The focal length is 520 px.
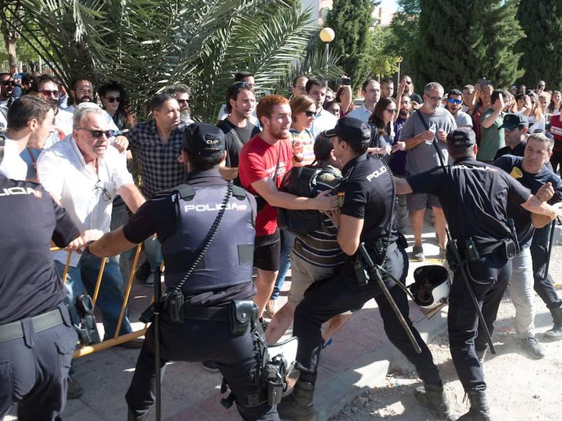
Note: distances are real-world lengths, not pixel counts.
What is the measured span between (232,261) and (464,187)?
1.84 m

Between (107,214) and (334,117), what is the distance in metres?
3.57

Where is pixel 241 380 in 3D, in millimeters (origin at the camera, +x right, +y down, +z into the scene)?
(-201, 874, 2683)

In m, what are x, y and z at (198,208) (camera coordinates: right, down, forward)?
(-0.41, -0.01, 2.60)

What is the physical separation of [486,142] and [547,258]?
2.66 meters

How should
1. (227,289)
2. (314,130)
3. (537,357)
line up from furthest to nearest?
(314,130)
(537,357)
(227,289)

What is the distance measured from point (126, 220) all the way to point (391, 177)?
2.69 meters

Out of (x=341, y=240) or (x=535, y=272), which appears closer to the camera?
(x=341, y=240)

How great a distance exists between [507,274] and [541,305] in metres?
2.38

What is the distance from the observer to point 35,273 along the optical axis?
234cm

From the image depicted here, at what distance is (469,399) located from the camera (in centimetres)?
365

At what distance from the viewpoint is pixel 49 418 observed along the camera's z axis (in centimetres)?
249

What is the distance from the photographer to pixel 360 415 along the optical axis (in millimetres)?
3752

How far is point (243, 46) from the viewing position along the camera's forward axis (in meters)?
7.25

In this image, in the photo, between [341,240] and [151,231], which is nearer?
[151,231]

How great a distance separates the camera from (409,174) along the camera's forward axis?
22.1ft

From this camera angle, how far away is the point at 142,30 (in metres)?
6.16

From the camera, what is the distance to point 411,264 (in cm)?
652

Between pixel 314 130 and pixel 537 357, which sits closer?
pixel 537 357

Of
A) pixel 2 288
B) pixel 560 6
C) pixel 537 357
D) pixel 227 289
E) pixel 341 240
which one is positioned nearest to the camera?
pixel 2 288

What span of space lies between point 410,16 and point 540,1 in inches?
553

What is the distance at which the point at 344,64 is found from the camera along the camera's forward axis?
29.3 m

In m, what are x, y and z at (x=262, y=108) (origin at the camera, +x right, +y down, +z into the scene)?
(-0.14, -0.80, 4.09)
